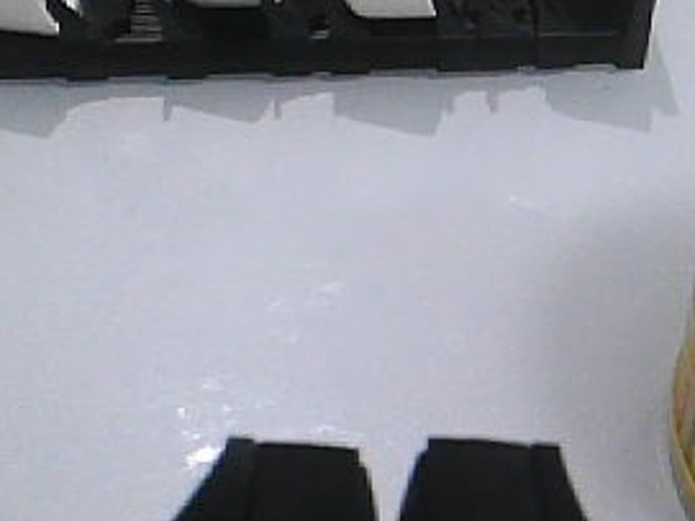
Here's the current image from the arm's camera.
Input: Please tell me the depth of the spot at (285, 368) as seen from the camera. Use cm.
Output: 57.2 cm.
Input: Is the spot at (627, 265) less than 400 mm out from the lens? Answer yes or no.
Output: No.
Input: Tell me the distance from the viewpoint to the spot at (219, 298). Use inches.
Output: 23.8 in.
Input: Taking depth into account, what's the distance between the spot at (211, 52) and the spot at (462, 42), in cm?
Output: 14.3 cm.
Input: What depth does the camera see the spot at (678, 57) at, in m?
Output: 0.724 m.
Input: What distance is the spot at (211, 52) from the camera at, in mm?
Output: 715 mm.
